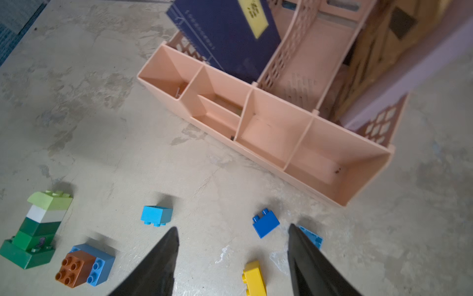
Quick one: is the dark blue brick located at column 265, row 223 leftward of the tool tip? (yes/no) no
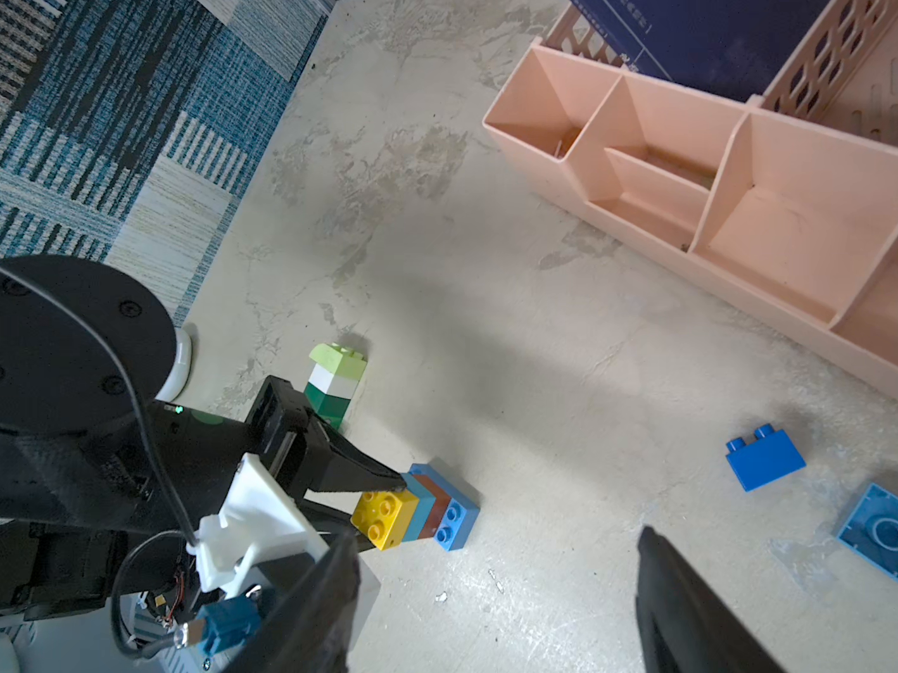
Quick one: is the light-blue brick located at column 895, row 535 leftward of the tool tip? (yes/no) no
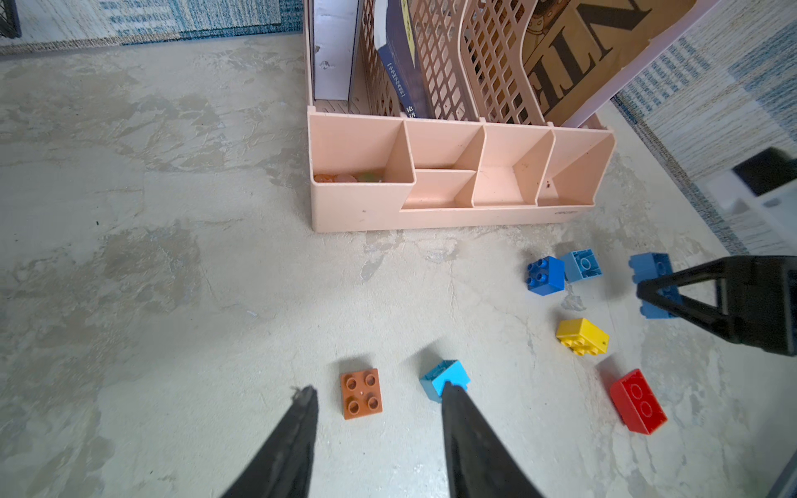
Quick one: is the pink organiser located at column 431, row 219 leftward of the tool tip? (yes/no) no
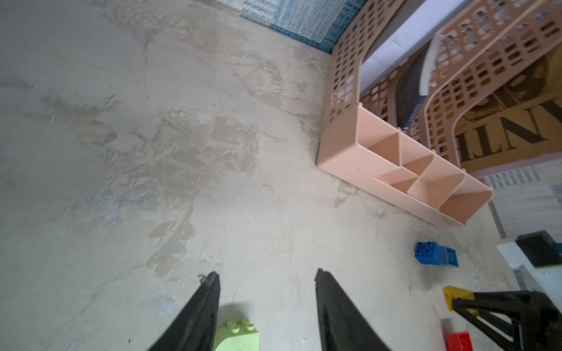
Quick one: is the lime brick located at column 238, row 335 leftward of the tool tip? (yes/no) yes
